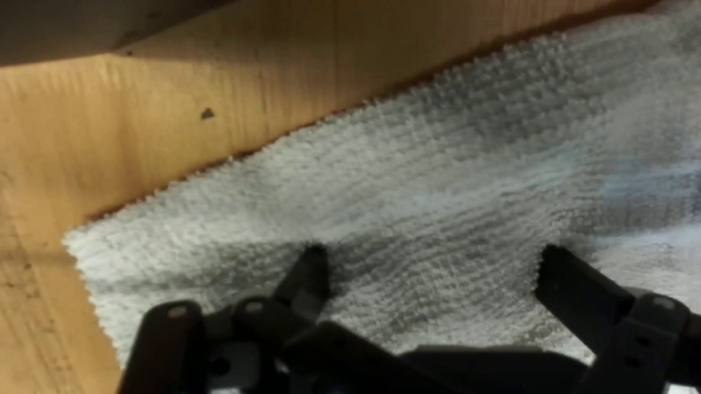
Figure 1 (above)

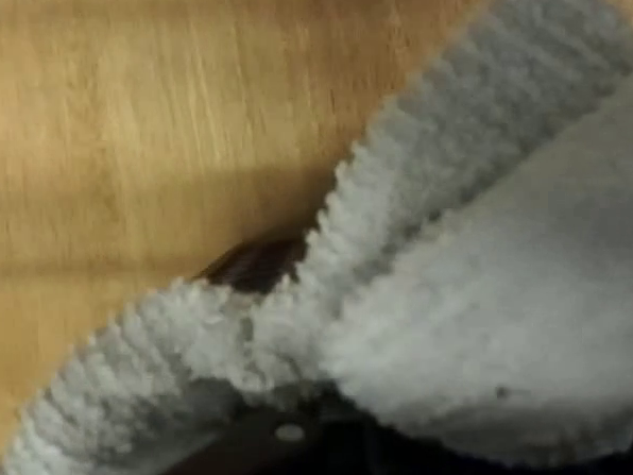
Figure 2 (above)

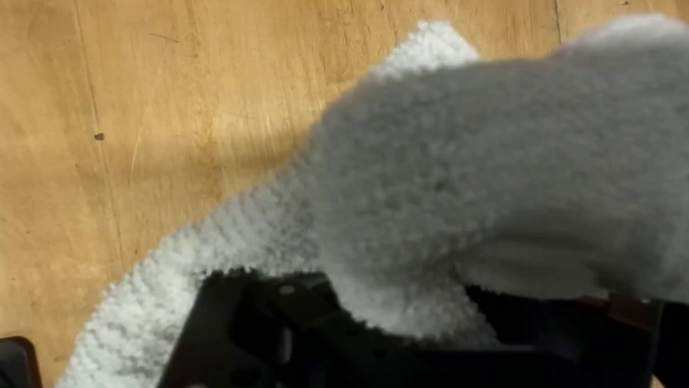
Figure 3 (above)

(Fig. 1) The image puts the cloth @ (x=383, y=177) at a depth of 0.142 m.
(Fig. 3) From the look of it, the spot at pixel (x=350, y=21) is 0.273 m from the camera.
